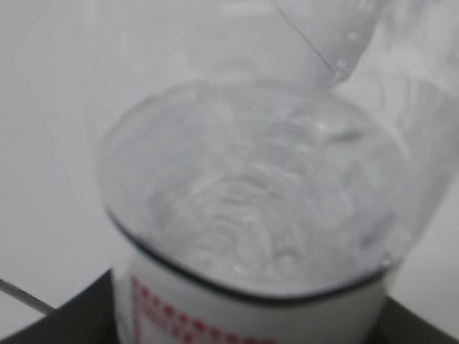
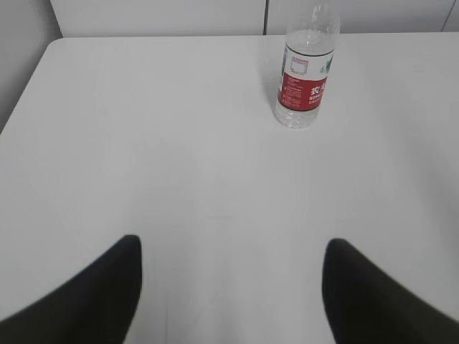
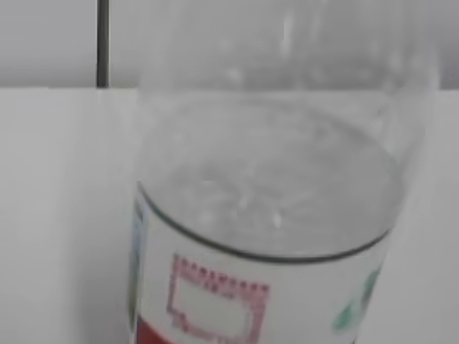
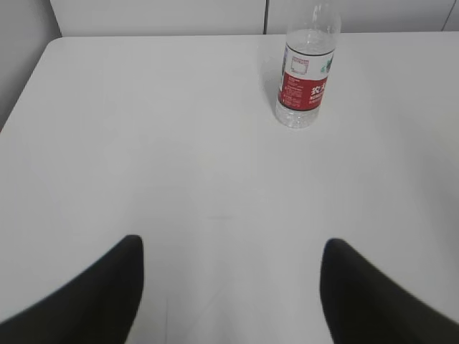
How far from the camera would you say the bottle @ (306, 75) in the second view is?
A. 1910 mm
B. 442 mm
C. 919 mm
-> B
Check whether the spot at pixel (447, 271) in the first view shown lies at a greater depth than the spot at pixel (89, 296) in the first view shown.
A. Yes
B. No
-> A
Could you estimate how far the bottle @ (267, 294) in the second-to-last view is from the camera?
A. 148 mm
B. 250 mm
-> A
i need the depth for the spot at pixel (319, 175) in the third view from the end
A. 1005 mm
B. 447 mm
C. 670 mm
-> B
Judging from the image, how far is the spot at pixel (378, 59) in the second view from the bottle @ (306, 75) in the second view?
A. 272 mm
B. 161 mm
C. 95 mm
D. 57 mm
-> A
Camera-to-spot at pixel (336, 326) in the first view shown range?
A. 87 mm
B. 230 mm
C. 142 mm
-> A
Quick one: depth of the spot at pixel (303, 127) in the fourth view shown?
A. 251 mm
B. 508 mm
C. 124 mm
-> B
